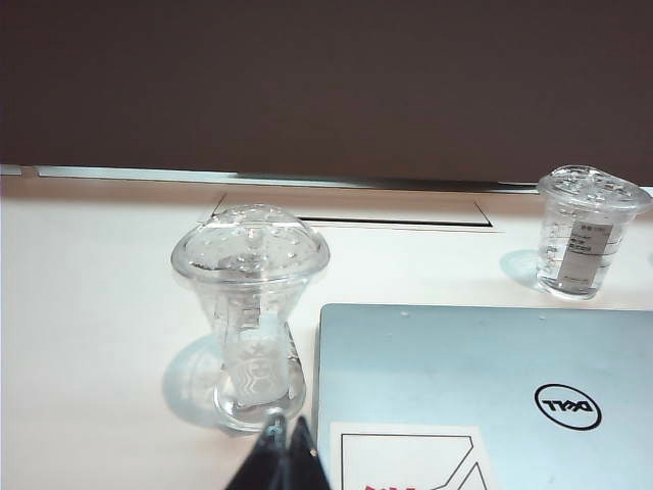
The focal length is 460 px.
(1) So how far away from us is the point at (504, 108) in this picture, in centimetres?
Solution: 67.4 cm
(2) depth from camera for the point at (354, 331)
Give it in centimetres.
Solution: 36.7 cm
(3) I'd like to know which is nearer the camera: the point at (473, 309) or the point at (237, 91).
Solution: the point at (473, 309)
